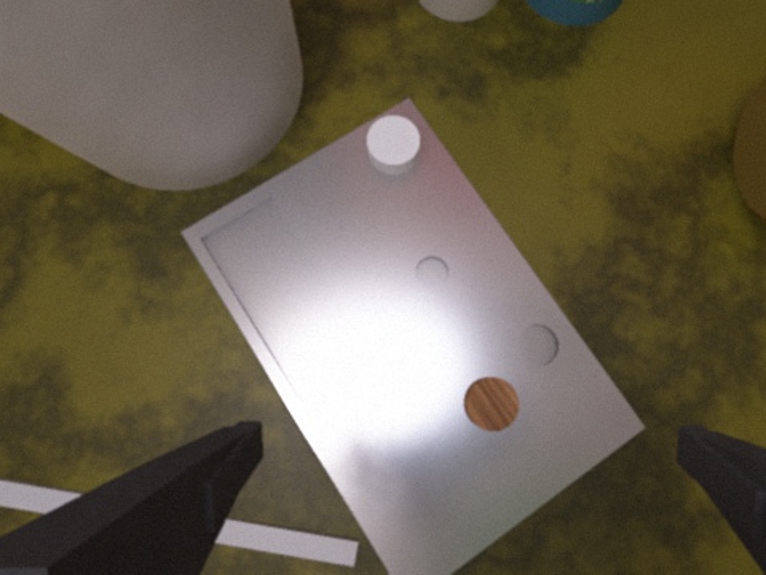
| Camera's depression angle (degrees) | 79° |
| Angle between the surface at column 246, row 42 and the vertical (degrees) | 3° |
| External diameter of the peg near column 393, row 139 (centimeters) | 2 centimetres |
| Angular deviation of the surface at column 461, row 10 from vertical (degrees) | 0° |
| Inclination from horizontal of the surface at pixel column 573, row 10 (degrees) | 90° |
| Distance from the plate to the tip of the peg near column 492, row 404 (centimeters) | 1 centimetre |
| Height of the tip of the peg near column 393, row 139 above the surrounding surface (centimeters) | 1 centimetre |
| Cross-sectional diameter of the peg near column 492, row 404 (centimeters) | 2 centimetres |
